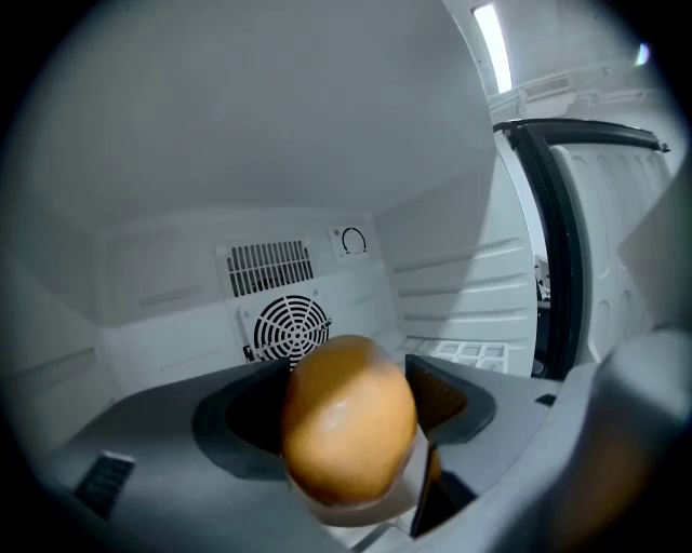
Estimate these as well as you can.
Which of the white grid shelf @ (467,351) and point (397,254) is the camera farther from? point (397,254)
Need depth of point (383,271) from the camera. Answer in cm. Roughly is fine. 27cm
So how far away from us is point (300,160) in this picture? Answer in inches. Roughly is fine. 4in
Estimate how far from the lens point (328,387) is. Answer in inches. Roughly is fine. 3in
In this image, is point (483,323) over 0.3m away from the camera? no
